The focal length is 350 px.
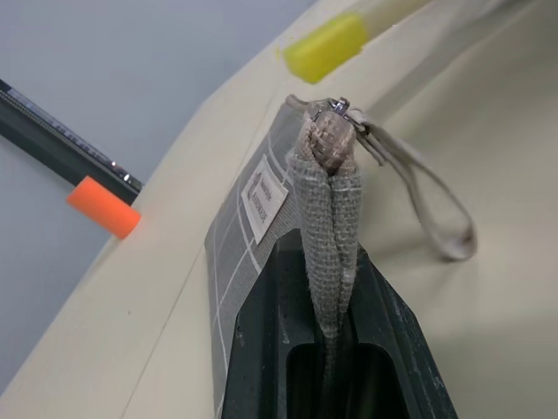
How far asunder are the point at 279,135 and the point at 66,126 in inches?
33.88

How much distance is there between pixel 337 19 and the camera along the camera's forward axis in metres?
0.15

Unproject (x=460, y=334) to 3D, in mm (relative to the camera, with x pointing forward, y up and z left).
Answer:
(98, -36, -52)

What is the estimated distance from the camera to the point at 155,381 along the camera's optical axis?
212 millimetres

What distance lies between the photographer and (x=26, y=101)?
0.77m

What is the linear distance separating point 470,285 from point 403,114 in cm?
11.6

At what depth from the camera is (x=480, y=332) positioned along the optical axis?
0.313 ft

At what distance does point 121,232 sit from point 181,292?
0.33 metres

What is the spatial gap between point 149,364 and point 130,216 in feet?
1.18

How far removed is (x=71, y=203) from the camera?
1.695 ft

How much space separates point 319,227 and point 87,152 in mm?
913

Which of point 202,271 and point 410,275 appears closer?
point 410,275

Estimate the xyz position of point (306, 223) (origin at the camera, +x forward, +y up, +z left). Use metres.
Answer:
(0.061, -0.002, -0.005)

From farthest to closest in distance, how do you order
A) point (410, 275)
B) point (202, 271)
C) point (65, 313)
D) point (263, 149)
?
point (65, 313) > point (202, 271) > point (263, 149) > point (410, 275)

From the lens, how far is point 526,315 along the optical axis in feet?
0.30

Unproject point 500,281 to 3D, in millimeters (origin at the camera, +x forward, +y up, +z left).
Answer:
(101, -21, -65)

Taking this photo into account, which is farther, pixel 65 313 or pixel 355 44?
pixel 65 313

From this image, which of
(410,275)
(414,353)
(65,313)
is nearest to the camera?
(414,353)

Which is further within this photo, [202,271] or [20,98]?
[20,98]

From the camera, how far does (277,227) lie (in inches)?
5.29

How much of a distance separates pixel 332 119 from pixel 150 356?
231 millimetres

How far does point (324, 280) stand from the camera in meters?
0.06

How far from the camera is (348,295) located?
6.2 centimetres
